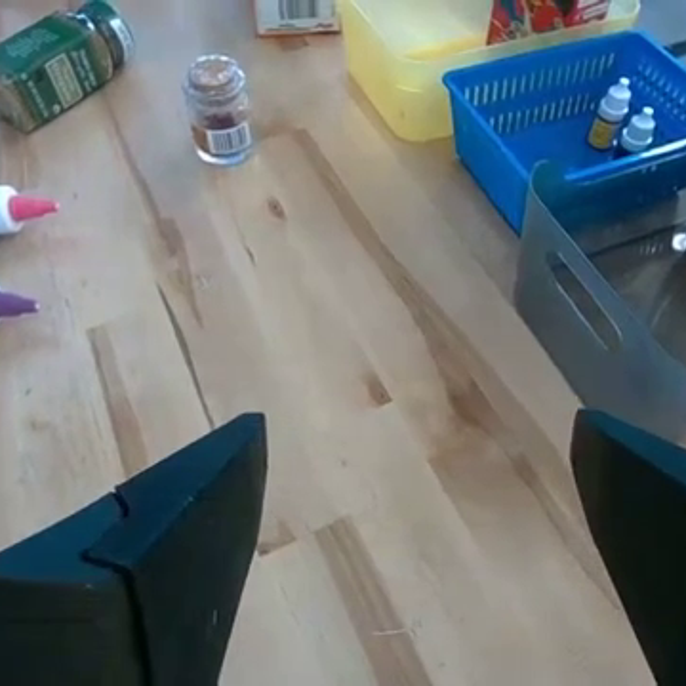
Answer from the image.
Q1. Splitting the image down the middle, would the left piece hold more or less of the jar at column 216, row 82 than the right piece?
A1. more

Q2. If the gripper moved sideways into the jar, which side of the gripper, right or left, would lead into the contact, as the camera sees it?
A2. left

